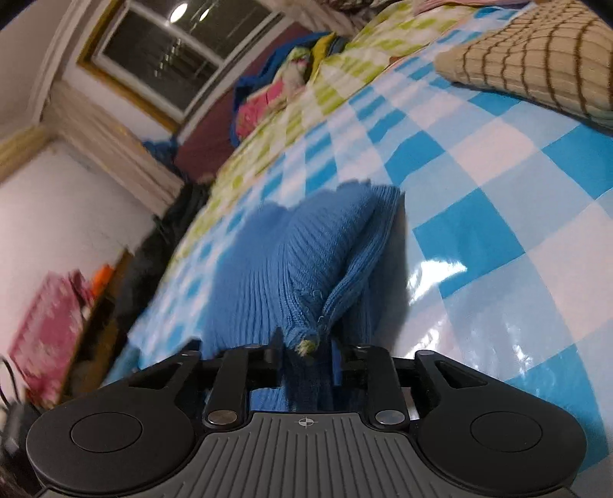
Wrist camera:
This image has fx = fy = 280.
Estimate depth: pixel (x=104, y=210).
Estimated at 207 cm.

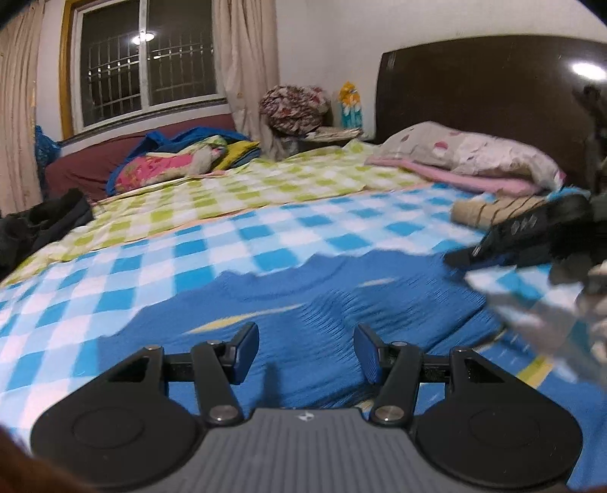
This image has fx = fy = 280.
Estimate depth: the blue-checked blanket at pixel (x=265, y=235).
Estimated at 45 cm.

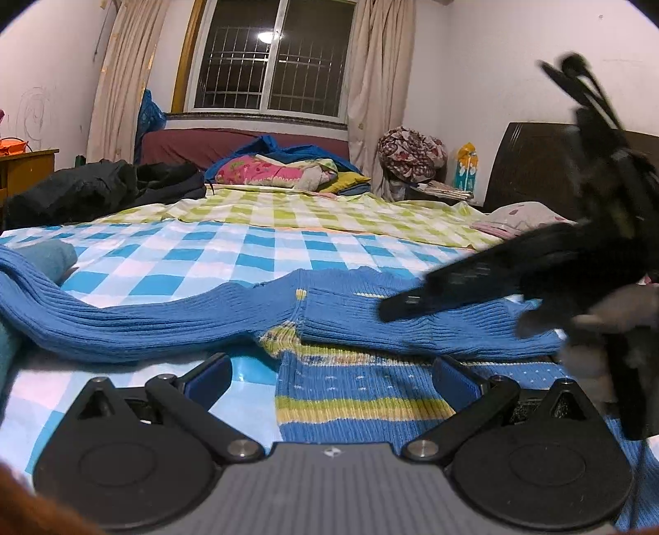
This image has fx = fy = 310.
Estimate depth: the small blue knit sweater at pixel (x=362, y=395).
Estimated at 21 cm.

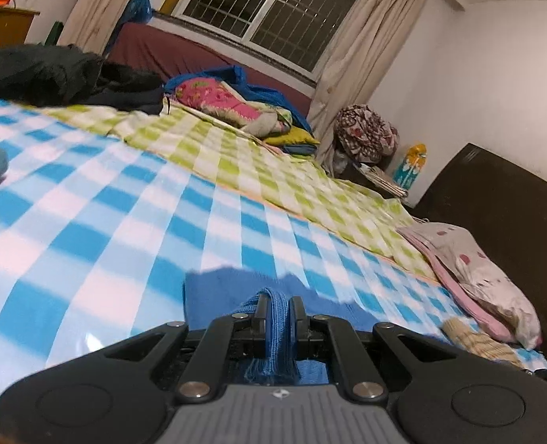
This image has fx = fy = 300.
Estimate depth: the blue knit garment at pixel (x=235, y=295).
Estimated at 30 cm.

